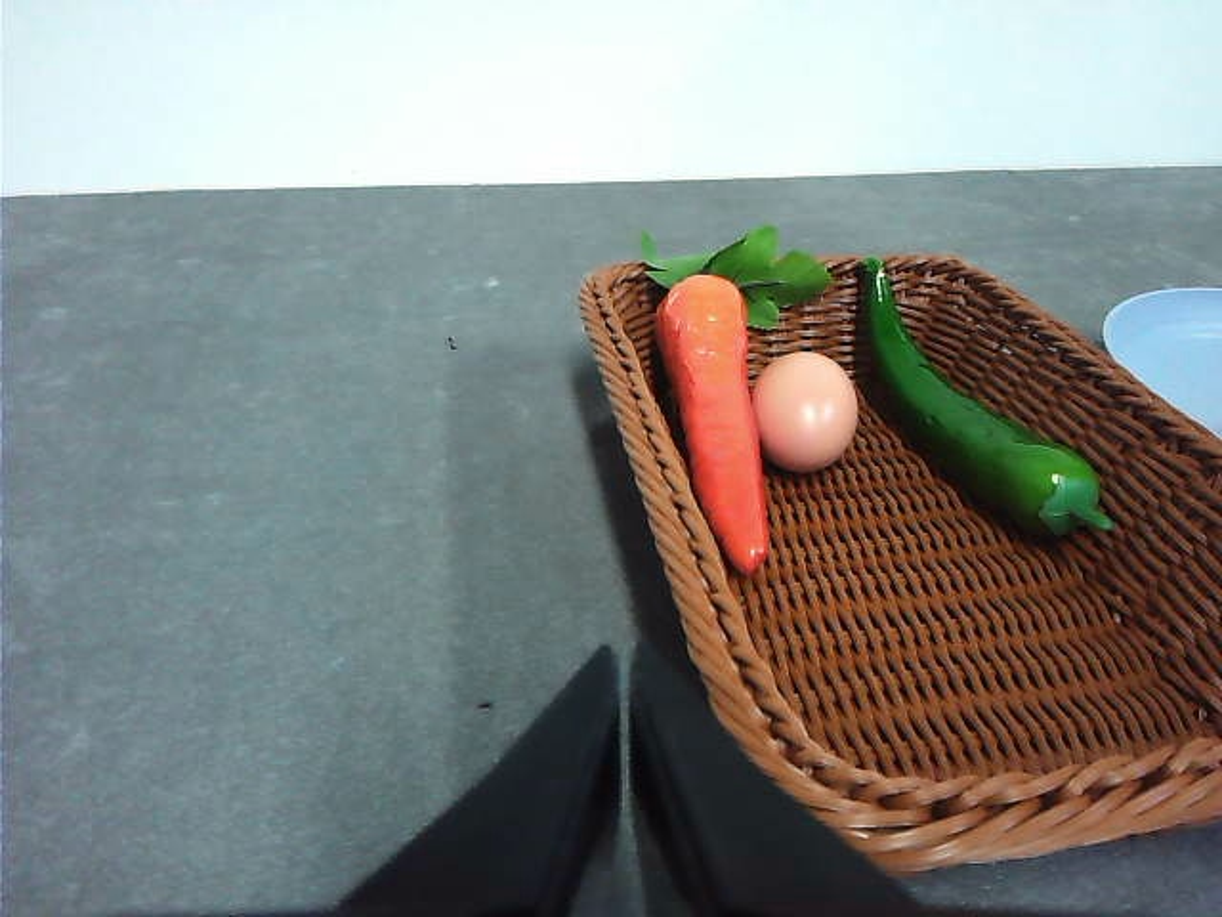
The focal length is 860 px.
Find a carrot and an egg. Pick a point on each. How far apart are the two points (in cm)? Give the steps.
Carrot: pixel (716, 411), depth ≈ 33.0 cm
Egg: pixel (802, 411), depth ≈ 33.5 cm
Difference in the image plane ≈ 3.4 cm
Depth difference = 33.5 − 33.0 = 0.5 cm
Straight-line distance = √(difference in the image plane² + depth difference²) = √(3.4² + 0.5²) = 3.4 cm
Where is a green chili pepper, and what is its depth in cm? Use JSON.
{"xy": [965, 430], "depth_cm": 34.2}
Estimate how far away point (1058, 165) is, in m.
0.815
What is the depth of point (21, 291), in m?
0.509
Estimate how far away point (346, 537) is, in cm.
33.4
